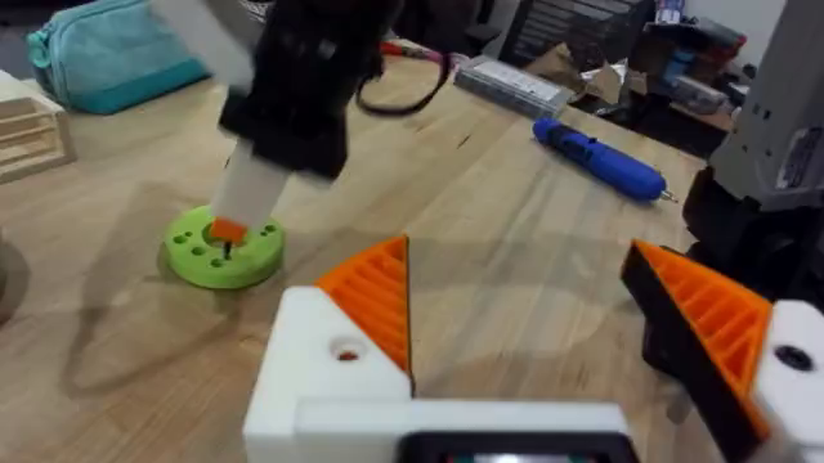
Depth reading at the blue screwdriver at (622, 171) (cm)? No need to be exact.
The blue screwdriver at (622, 171) sits about 64 cm away.
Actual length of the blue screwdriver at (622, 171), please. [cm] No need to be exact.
Around 23 cm, longest side.
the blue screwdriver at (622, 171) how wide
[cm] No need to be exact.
Maybe 4 cm.
